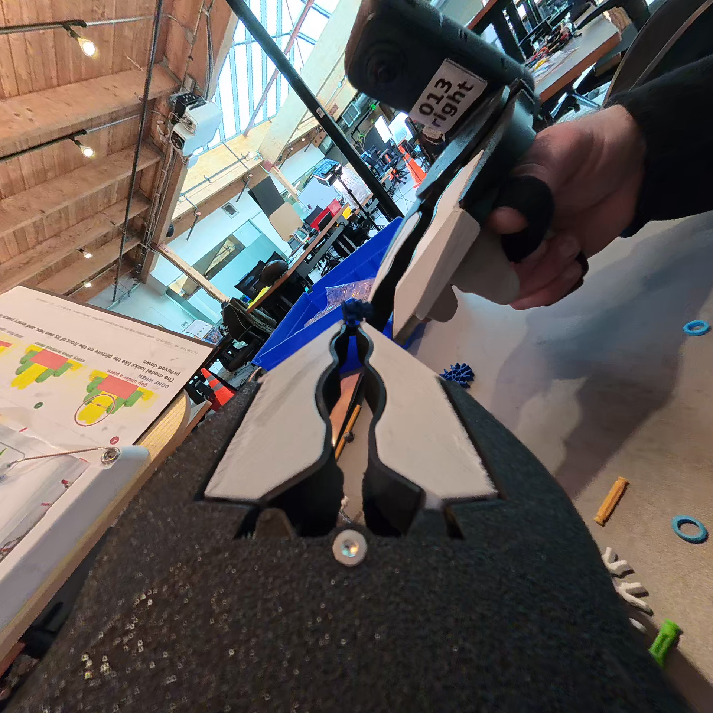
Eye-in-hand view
**Guess how far the point at column 284, row 397 is from the lens. [meters]**
0.09

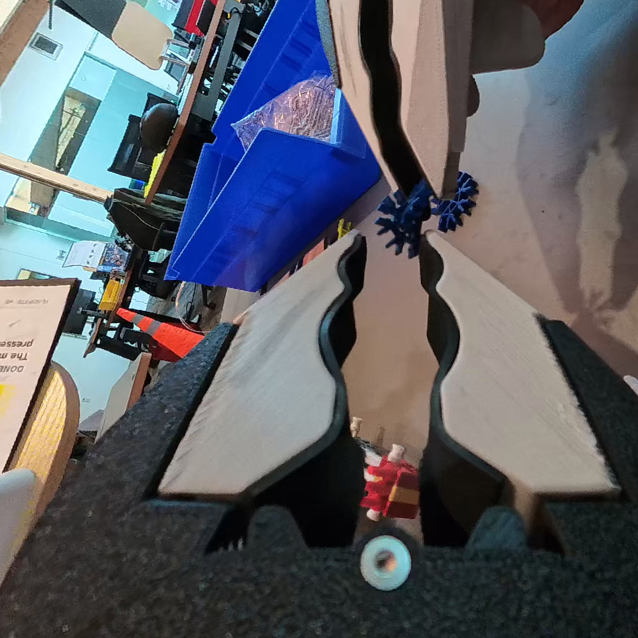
**Guess how far the point at column 601, row 344 is from the lens. [meters]**
0.15

